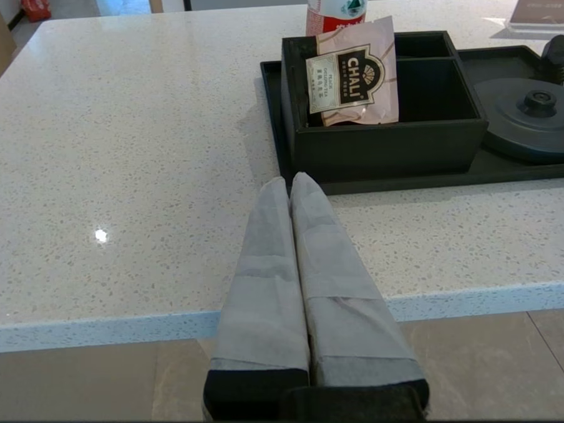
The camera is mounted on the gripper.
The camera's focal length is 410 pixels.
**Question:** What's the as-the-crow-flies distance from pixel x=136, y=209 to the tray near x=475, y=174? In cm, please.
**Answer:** ~31.1 cm

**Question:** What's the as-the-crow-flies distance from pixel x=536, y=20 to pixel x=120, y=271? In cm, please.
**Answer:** ~69.2 cm

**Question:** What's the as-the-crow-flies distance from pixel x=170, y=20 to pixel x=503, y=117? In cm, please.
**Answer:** ~52.9 cm

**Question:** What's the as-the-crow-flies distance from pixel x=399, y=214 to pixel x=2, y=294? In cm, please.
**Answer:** ~33.3 cm

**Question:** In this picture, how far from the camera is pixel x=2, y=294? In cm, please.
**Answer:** ~30.1 cm

